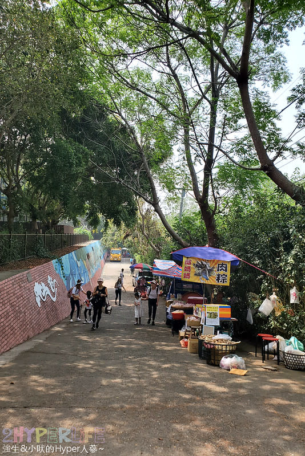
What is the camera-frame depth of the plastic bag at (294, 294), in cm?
781.6
